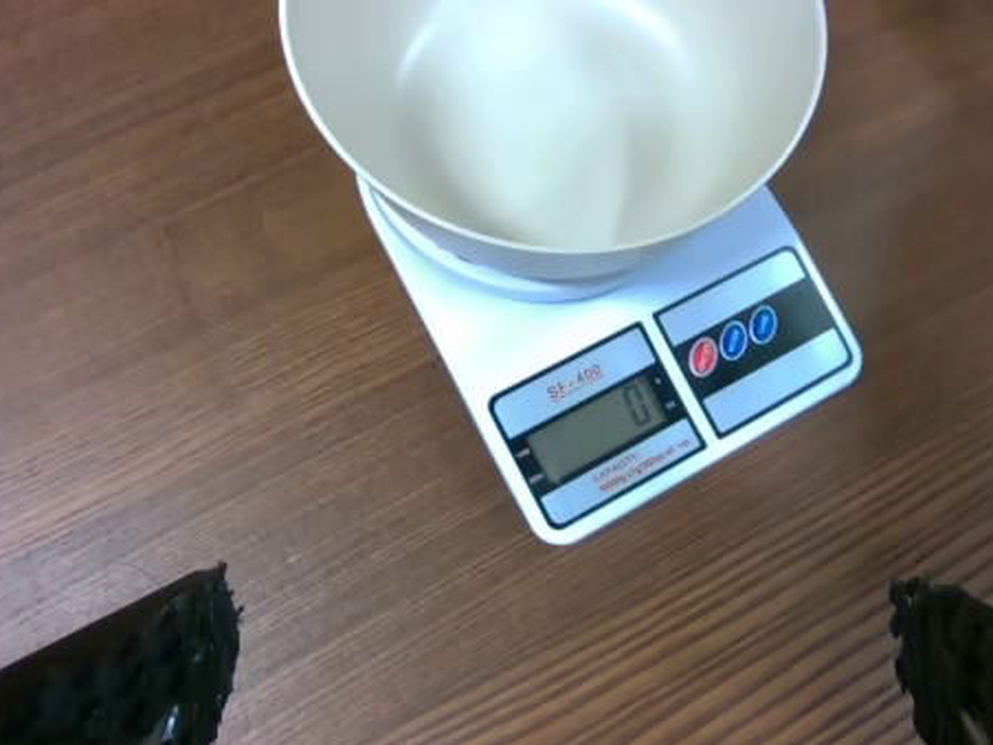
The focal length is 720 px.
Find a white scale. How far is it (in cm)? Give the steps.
Location: (629, 381)
Edge pixels: (450, 372), (774, 200)
Span in the image = √((774 − 450)² + (372 − 200)²) = 367 px
True span ≈ 15.0 cm
Depth = focal length × true span / span in the image = 720 × 15.0 / 367 = 29.4 cm
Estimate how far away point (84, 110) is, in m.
0.302
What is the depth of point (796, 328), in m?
0.287
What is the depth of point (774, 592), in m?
0.281
